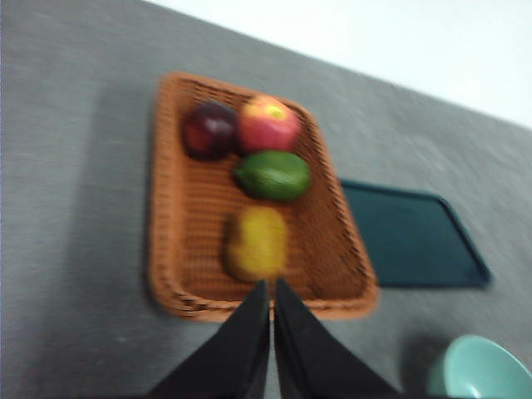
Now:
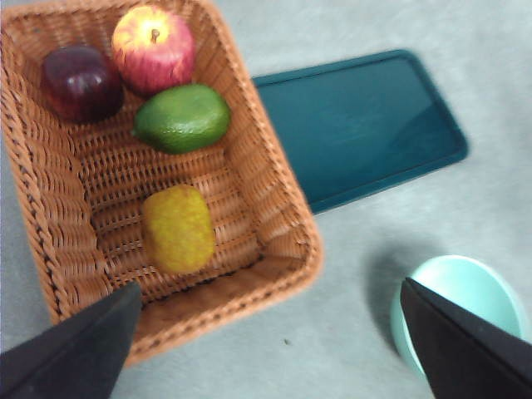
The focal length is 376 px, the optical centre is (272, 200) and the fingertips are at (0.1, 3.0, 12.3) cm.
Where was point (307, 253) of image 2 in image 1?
[362, 289]
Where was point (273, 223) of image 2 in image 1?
[331, 267]
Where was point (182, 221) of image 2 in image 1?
[268, 230]
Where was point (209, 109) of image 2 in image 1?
[299, 168]
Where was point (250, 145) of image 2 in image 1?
[321, 206]
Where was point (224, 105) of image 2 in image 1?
[309, 172]
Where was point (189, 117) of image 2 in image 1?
[282, 169]
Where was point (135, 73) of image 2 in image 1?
[252, 132]
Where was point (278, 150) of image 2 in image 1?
[346, 211]
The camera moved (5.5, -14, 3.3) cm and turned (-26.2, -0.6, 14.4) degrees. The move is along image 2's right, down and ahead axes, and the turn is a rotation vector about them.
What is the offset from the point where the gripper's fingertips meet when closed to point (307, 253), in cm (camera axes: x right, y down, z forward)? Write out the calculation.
Match in image 1: (362, 289)
Lens distortion: small
Corrected for the turn = (362, 289) rotated by (26.2, 0.6, -14.4) degrees = (365, 89)
Disparity in y = 89 - 253 = -164 px
Pixels from centre = 89 - 200 = -111 px
Depth = (focal length * move down - pixels from centre * move ahead) / disparity = (376 * (-14) - (-111) * 3.3) / (-164) = (-5264 - (-366.3)) / (-164) = -4897.7 / (-164) = 29.9 cm
Right of the camera = (x - centre x) * depth / focal length = (307 - 272) * 29.9 / 376 = 2.8 cm
Down from the camera = (y - centre y) * depth / focal length = (253 - 200) * 29.9 / 376 = 4.2 cm
From the fingertips = (right, down, depth) - fingertips = (2.8, 4.2, 29.9) - (0.1, 3.0, 12.3) = (2.7, 1.2, 17.6) cm
Between the fingers? no
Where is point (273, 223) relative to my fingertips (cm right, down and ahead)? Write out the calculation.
Match in image 1: (331, 267)
Lens distortion: small
Corrected for the turn = (331, 267) rotated by (26.2, 0.6, -14.4) degrees = (330, 75)
Disparity in y = 75 - 223 = -148 px
Pixels from centre = 75 - 200 = -125 px
Depth = (focal length * move down - pixels from centre * move ahead) / disparity = (376 * (-14) - (-125) * 3.3) / (-148) = (-5264 - (-412.5)) / (-148) = -4851.5 / (-148) = 32.8 cm
Right of the camera = (x - centre x) * depth / focal length = (273 - 272) * 32.8 / 376 = 0.1 cm
Down from the camera = (y - centre y) * depth / focal length = (223 - 200) * 32.8 / 376 = 2.0 cm
From the fingertips = (right, down, depth) - fingertips = (0.1, 2.0, 32.8) - (0.1, 3.0, 12.3) = (0.0, -1.0, 20.5) cm
Between the fingers? no
